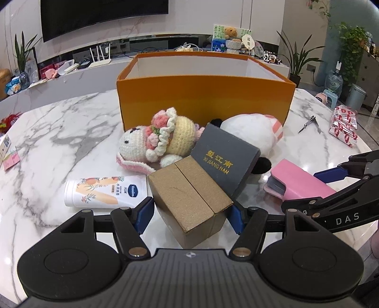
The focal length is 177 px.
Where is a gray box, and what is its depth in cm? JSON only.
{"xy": [225, 161], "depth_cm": 20.1}
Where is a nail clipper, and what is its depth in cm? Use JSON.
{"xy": [306, 124], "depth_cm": 37.2}
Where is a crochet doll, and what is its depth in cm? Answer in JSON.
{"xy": [154, 140], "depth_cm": 21.1}
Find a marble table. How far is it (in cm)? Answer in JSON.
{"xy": [70, 132], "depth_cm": 32.5}
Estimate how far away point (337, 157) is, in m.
0.297
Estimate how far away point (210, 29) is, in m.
1.326
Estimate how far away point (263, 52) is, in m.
1.459
